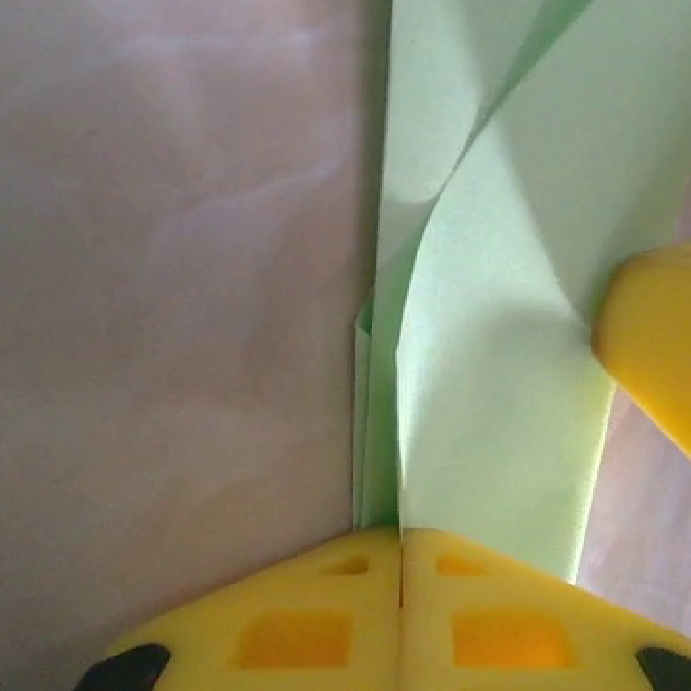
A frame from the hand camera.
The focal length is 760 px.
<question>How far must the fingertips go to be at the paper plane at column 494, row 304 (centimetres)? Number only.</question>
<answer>3.5</answer>
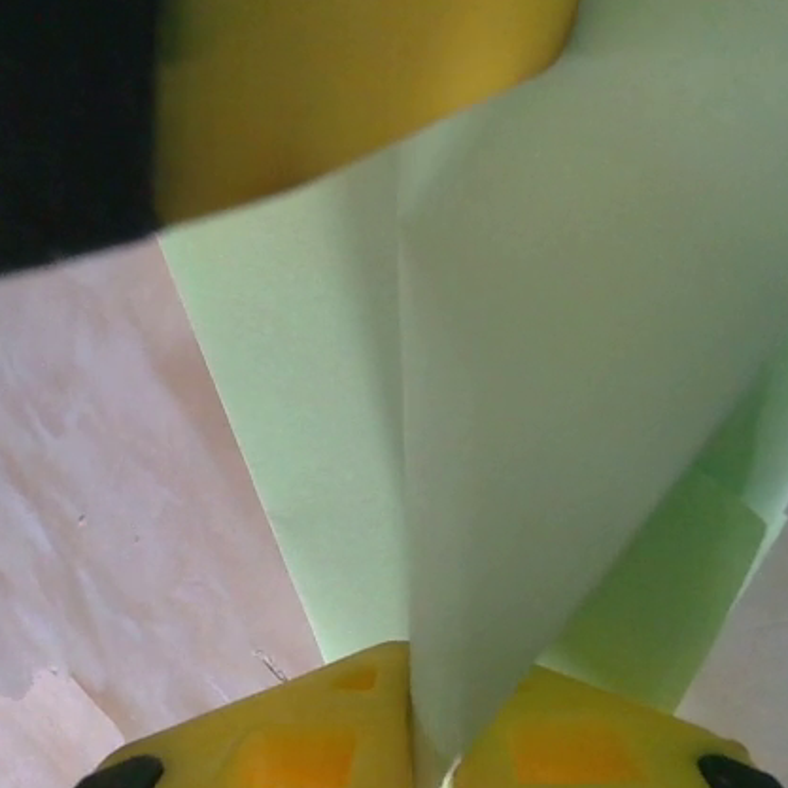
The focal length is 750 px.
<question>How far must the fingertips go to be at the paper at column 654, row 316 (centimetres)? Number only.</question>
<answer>5.2</answer>
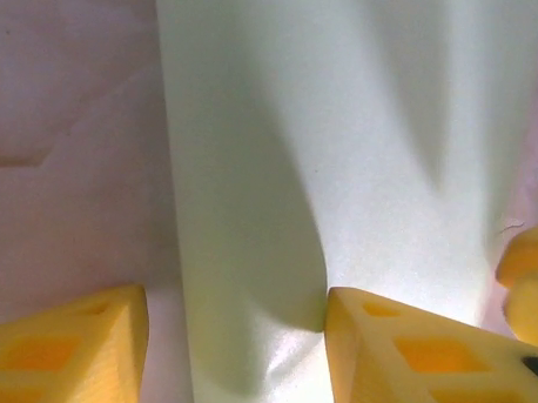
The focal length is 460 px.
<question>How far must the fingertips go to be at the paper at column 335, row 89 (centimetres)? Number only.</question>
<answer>5.1</answer>
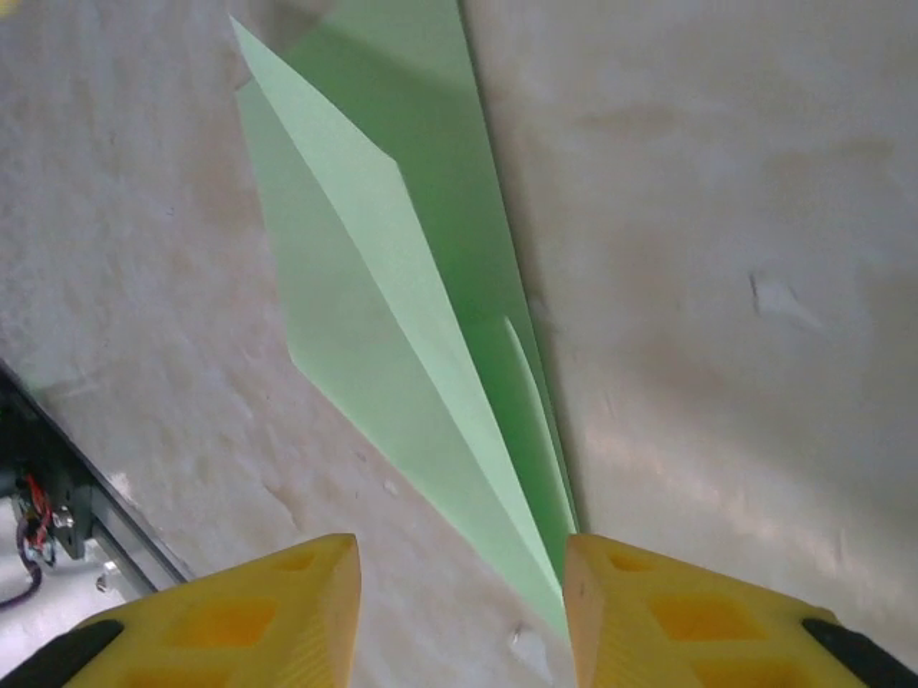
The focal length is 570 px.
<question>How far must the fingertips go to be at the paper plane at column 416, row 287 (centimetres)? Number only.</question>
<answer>8.7</answer>
